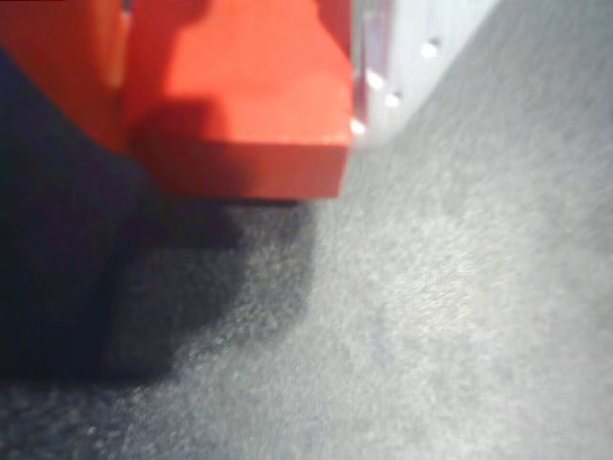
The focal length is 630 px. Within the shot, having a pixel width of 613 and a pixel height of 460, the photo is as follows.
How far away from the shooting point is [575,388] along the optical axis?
13.4 centimetres

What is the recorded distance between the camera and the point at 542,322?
0.452 ft

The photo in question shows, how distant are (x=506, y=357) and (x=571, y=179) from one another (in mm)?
43

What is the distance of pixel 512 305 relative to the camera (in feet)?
0.456

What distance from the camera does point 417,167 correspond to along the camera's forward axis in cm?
14.6

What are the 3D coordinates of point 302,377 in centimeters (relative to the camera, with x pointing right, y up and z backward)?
(-0.6, -3.3, -13.7)

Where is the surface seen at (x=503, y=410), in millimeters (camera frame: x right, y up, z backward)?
(38, -40, -134)

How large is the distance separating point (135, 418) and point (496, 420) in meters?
0.080

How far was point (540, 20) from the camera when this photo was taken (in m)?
0.146

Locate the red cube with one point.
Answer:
[240,106]

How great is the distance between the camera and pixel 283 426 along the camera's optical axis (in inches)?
5.30

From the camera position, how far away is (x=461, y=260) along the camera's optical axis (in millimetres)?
142

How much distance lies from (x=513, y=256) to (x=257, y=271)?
58 millimetres

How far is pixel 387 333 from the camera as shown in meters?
0.139

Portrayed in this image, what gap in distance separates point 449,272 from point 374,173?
2.8cm
